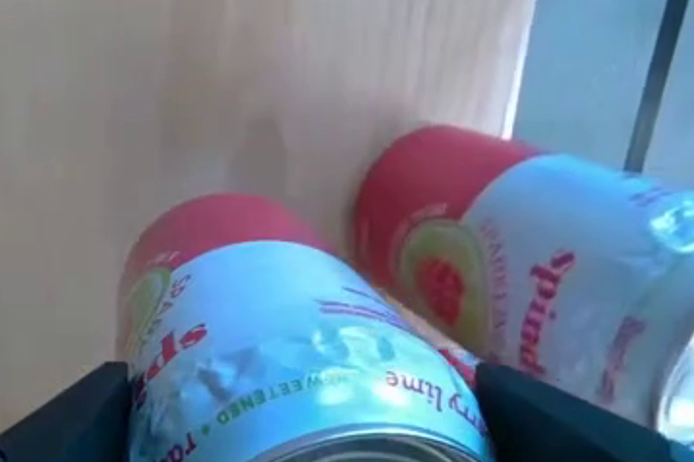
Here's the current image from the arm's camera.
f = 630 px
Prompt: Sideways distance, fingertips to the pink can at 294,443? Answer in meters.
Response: 0.006 m left

